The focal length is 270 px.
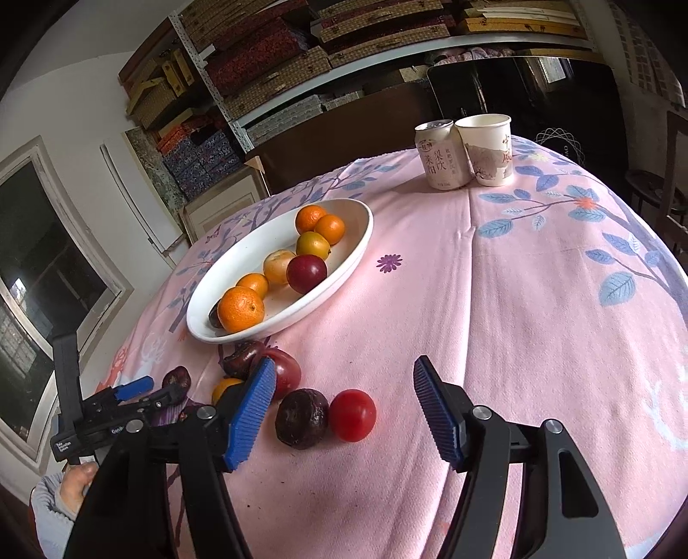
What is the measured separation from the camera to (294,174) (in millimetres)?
1159

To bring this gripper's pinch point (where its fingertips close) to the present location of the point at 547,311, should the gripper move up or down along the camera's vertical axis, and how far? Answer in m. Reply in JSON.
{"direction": "up", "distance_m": 0.024}

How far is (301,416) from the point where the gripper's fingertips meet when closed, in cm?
5.0

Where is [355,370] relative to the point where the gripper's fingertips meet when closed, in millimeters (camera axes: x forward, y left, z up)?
(56, -6, -19)

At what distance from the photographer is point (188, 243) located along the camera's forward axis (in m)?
1.47

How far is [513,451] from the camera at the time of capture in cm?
6.0

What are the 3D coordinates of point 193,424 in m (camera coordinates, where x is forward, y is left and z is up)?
(0.066, 0.048, -0.041)

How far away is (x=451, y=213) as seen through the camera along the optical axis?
0.901 ft

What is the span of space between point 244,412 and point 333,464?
9.1 centimetres

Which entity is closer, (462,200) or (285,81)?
(462,200)

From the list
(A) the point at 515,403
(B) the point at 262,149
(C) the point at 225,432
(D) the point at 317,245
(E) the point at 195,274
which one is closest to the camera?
(C) the point at 225,432

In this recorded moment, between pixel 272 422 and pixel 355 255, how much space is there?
15.2cm

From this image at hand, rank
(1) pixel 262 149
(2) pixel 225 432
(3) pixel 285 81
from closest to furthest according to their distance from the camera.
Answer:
(2) pixel 225 432 < (3) pixel 285 81 < (1) pixel 262 149

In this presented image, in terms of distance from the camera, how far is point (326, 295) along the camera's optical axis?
0.739 feet

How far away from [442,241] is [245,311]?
0.20m

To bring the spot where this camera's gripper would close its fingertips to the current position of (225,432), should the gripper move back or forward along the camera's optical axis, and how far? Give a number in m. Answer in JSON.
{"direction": "back", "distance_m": 0.061}

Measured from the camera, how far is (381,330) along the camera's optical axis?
0.667 ft

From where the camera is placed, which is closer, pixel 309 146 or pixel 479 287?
pixel 479 287

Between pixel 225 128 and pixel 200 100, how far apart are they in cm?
43.1

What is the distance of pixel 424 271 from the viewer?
228 millimetres

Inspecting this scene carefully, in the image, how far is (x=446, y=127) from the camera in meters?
0.26

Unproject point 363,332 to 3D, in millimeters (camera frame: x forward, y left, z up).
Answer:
(208, -14, -31)

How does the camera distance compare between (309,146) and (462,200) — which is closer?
(462,200)

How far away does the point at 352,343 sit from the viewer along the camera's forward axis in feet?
0.67

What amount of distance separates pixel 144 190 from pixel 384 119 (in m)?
1.37

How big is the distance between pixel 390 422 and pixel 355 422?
0.02 metres

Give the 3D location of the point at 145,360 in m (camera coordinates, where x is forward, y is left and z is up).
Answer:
(0.330, 0.326, -0.109)
